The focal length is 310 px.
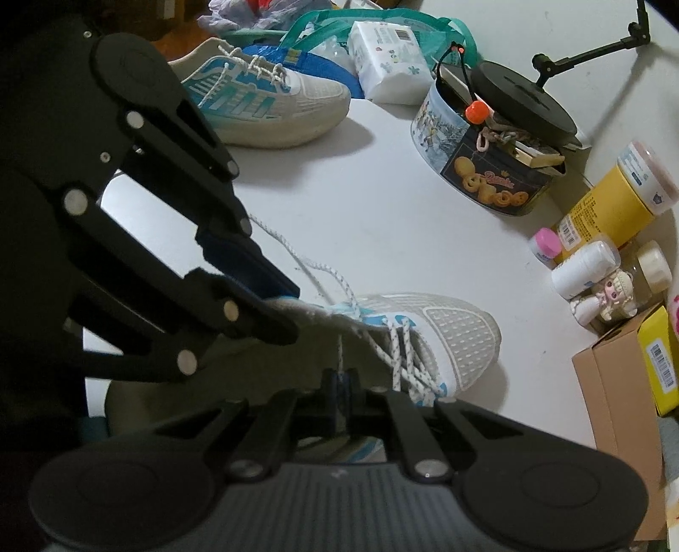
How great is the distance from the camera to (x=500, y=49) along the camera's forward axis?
0.414 metres

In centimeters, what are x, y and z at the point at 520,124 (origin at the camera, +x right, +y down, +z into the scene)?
(21.5, -20.7, 28.7)

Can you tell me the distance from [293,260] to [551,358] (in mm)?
297

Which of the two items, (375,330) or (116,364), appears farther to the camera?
(375,330)

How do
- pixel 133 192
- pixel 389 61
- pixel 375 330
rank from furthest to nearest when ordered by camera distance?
pixel 389 61
pixel 133 192
pixel 375 330

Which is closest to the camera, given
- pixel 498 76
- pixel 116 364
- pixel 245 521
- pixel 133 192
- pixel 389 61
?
pixel 245 521

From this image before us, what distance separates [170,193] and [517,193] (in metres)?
0.382

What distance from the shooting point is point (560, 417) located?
0.869ft

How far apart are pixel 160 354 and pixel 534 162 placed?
409mm

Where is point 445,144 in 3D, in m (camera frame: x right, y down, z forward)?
(0.131, -0.190, 0.339)

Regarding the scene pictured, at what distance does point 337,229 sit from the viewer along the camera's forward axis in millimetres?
296

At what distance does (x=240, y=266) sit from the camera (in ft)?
0.423

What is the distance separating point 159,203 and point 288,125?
0.159m

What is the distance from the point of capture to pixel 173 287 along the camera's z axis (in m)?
0.081

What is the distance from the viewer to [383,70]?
1.222ft

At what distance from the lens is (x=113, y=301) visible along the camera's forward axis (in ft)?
0.210

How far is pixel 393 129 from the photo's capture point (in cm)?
39.8

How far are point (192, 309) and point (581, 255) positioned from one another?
0.407 meters

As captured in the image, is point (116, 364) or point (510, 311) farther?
point (510, 311)

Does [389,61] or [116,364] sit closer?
[116,364]

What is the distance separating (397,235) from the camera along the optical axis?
0.311 metres

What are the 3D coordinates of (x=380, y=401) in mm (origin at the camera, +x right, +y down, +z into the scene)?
(14, 35, 104)

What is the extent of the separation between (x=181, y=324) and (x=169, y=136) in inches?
2.79
